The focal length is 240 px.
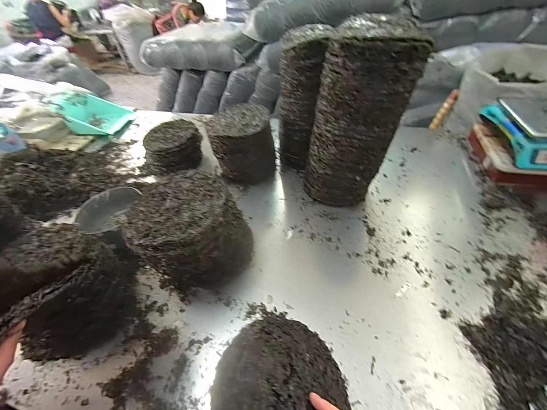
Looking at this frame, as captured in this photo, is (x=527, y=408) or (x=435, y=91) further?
(x=435, y=91)

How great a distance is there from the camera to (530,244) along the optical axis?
58.3 cm

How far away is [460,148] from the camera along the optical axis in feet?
2.882

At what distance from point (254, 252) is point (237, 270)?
72 millimetres

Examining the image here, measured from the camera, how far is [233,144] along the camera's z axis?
713mm

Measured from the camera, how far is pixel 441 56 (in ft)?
4.129

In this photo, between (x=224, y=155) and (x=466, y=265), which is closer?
(x=466, y=265)

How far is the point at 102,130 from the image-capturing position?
3.776 ft

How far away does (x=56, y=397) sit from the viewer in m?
0.453

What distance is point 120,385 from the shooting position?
45.7 centimetres

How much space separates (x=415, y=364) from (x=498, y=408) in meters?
0.120

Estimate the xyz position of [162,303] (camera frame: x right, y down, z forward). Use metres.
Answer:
(-0.257, 0.229, 0.566)

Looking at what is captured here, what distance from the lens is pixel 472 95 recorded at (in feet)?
3.058

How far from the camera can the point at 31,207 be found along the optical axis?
2.727 feet

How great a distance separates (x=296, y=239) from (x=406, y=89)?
1.388 ft

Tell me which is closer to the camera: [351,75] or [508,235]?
[351,75]

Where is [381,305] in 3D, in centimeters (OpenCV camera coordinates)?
(23.2, 21.6, 52.2)

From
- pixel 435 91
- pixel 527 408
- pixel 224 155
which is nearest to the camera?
pixel 527 408

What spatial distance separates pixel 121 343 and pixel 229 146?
544 mm

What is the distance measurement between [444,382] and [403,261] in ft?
0.794

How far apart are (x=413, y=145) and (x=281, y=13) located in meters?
1.081

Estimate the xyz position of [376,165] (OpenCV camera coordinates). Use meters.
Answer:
(0.269, -0.102, 0.635)

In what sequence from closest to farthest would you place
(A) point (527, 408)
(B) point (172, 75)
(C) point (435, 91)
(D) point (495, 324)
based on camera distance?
(A) point (527, 408) < (D) point (495, 324) < (C) point (435, 91) < (B) point (172, 75)
